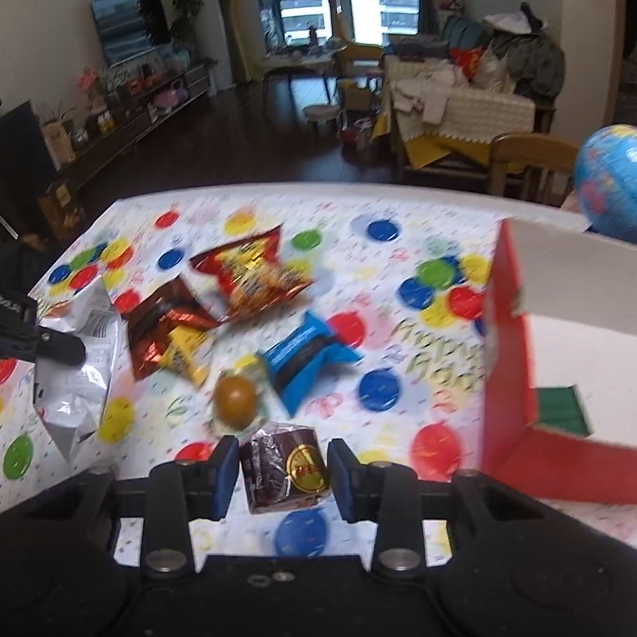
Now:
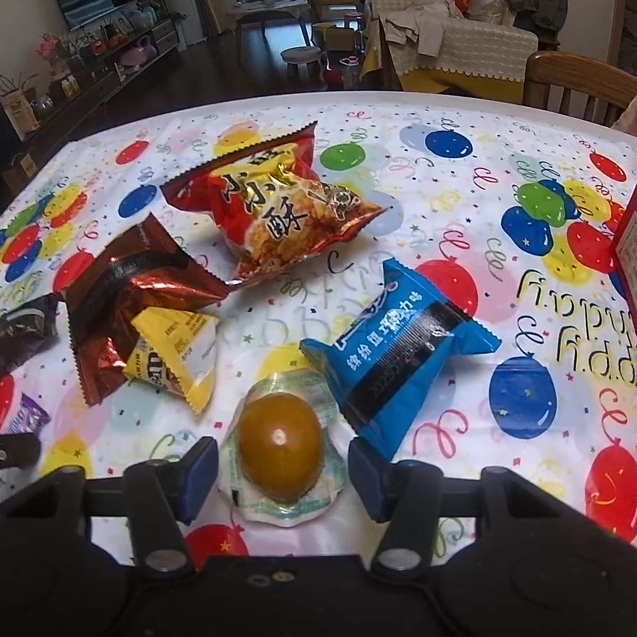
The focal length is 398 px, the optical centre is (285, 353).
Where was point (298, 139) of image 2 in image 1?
[270, 235]
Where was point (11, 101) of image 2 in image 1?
[51, 131]
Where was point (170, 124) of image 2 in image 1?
[196, 200]
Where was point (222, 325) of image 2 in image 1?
[216, 342]
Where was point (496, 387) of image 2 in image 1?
[363, 383]
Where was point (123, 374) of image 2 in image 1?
[157, 365]
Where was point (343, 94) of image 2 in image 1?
[321, 186]
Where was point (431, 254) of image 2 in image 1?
[343, 309]
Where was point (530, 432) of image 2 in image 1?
[379, 409]
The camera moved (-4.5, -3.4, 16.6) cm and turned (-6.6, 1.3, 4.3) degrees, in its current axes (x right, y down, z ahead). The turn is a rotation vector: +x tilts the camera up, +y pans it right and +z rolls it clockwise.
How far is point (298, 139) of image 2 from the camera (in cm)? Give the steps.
Same point in image 1: (270, 235)
Lens distortion: too large to triangulate
Estimated depth ≈ 21.9 cm
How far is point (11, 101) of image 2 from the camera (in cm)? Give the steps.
Same point in image 1: (51, 131)
Lens distortion: too large to triangulate
Estimated depth ≈ 152.8 cm
